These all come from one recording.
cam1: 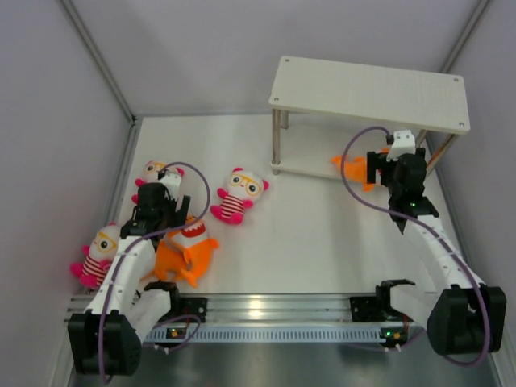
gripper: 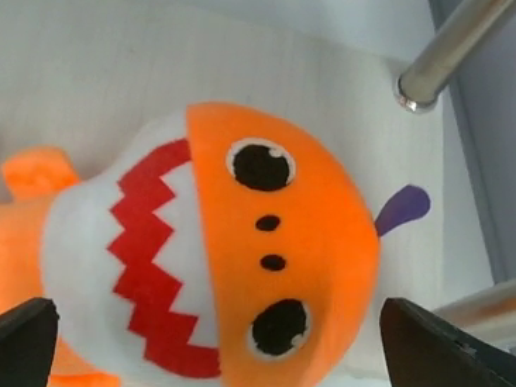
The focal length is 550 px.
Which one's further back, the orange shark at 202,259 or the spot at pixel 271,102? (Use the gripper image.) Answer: The spot at pixel 271,102
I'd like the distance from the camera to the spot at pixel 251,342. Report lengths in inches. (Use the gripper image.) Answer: 6.4 inches
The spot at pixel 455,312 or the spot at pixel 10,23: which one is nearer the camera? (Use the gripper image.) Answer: The spot at pixel 455,312
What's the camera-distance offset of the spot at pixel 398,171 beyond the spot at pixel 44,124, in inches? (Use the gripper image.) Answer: 1.9 inches
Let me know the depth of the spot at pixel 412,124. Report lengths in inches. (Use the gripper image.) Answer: 13.8 inches
